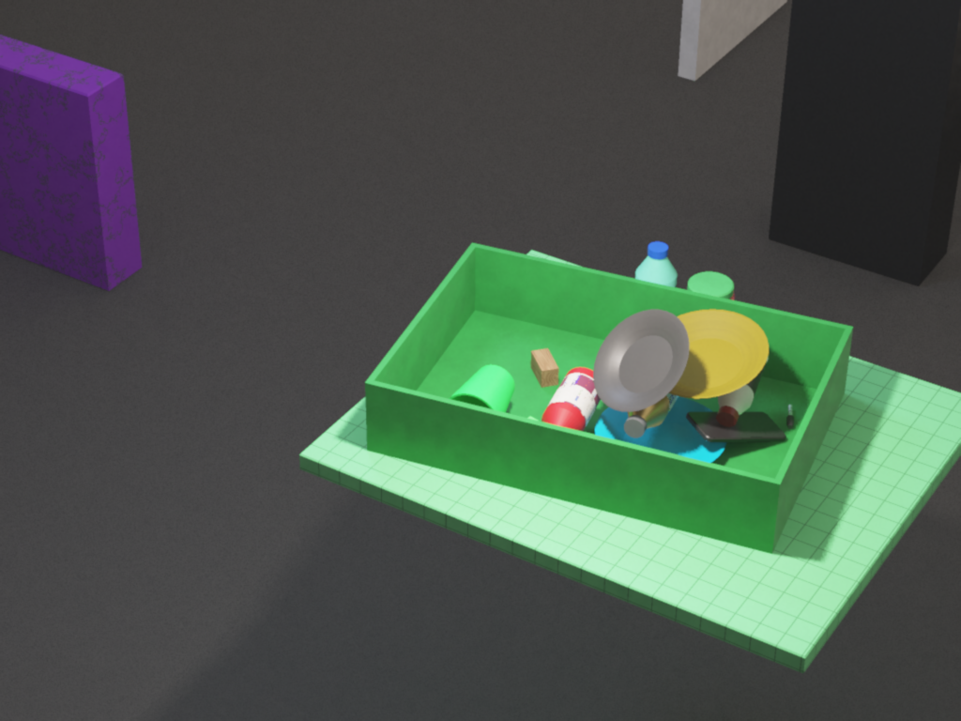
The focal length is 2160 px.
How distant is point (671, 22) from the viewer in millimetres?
5884

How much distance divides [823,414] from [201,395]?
174.5 centimetres

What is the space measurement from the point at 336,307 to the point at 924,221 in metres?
1.30

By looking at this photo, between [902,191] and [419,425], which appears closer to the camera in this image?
[419,425]

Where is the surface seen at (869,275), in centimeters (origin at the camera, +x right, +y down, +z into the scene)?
(87.3, -19.1, 485.0)

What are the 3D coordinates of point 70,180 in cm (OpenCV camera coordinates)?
(-88.2, -38.7, 465.1)

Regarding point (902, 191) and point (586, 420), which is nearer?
point (586, 420)

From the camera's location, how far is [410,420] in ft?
9.96

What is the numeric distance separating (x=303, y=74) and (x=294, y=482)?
5.595 feet

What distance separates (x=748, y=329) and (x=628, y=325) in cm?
17.7

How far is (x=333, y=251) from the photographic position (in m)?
4.92

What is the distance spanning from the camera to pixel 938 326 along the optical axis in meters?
4.69

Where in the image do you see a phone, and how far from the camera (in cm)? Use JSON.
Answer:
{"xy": [740, 432], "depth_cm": 308.7}

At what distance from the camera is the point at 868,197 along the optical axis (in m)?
4.76

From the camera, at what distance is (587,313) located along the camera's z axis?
3.31m

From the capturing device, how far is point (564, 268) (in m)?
3.28

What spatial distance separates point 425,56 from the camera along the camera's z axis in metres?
5.70

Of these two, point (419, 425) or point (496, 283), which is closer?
point (419, 425)

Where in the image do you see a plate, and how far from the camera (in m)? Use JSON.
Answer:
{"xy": [720, 353], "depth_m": 3.120}
